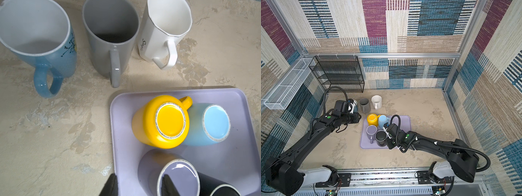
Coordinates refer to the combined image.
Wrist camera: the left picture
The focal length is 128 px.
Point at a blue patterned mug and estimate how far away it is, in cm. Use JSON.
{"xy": [33, 37], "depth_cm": 21.0}
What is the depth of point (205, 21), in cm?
39.6
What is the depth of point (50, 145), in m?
0.232
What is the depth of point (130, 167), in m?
0.260
